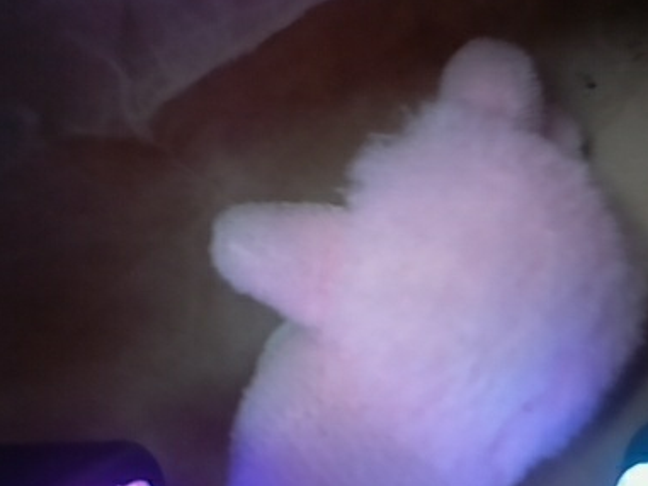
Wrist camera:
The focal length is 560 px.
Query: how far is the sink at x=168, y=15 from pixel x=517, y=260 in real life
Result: I can't find the sink in this picture.
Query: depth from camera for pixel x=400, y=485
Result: Approximately 6.6 cm
